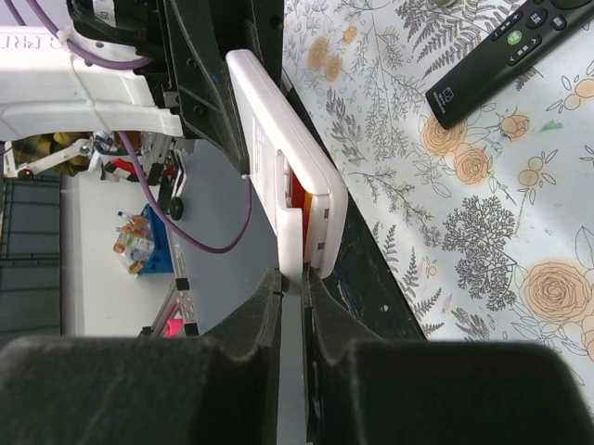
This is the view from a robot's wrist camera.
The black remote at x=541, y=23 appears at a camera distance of 0.230 m.
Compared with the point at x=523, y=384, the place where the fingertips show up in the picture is higher.
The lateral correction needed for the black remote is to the right.
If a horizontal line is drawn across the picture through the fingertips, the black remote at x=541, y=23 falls above it.
